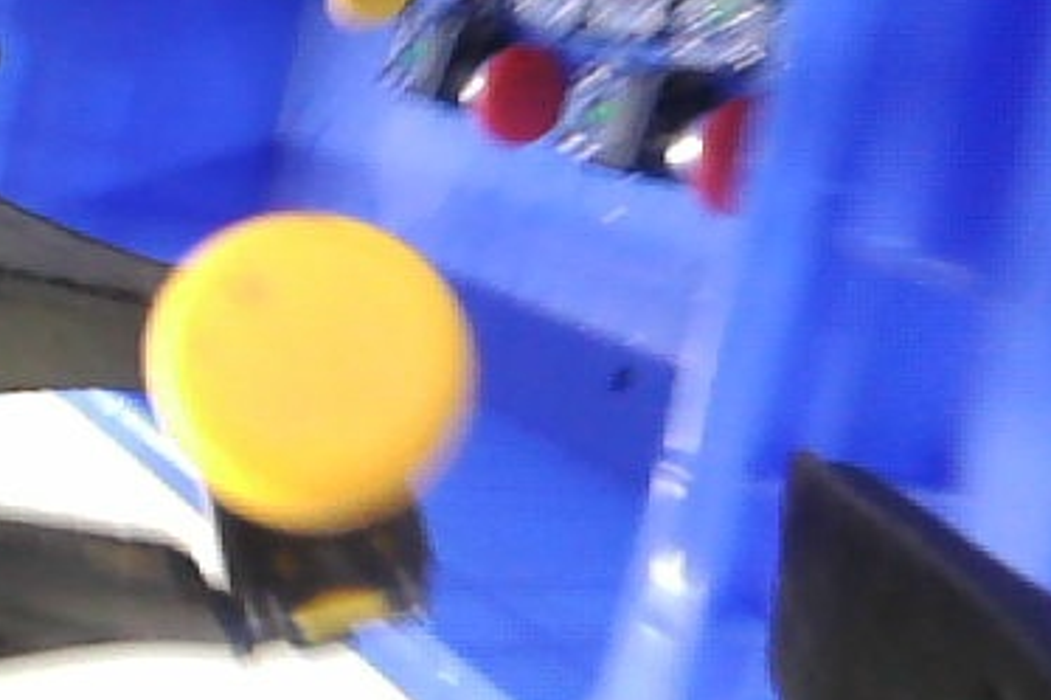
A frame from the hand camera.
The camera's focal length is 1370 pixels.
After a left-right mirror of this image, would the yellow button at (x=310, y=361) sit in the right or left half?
right
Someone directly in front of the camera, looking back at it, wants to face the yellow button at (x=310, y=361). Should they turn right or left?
right
